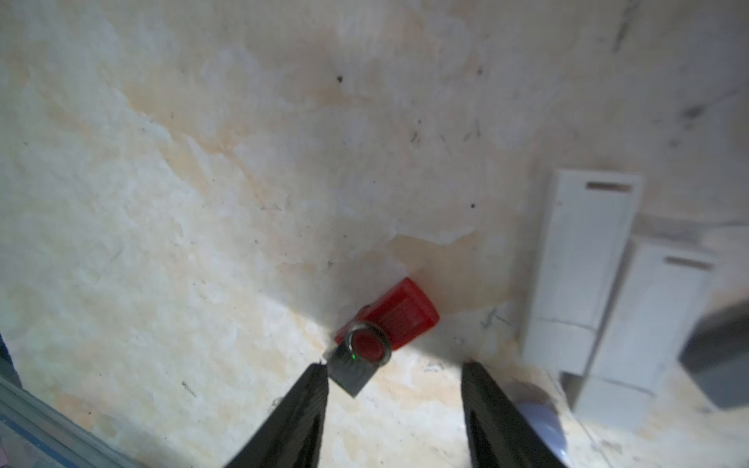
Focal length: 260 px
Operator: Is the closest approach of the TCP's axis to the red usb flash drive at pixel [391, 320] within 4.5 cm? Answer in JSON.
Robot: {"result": true}
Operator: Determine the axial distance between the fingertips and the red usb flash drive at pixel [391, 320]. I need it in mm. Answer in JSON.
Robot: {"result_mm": 8}
